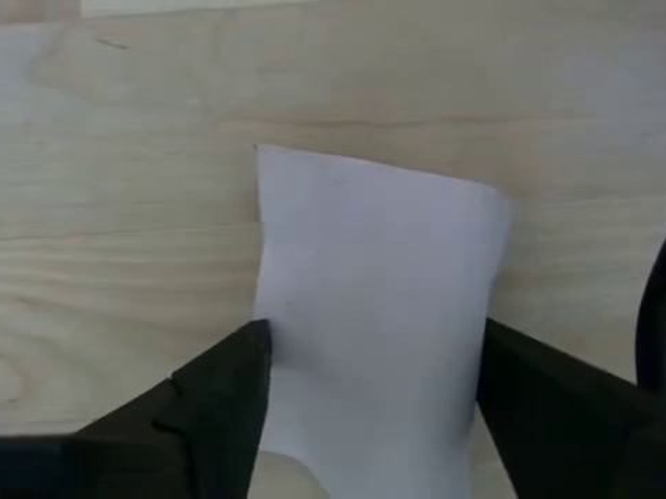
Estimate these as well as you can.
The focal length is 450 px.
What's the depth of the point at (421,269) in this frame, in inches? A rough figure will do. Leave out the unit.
3
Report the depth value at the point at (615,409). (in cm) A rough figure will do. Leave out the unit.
6
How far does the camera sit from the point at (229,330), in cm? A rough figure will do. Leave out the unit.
10
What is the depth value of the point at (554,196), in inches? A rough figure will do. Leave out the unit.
4
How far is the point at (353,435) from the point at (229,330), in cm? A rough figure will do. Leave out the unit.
4
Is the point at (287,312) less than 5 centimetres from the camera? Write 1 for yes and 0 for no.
0
